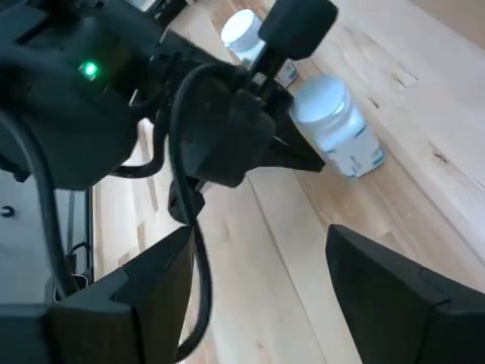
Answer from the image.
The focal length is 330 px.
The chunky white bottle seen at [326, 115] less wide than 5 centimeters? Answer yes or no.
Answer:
yes
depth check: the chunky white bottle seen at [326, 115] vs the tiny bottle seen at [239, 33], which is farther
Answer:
the tiny bottle
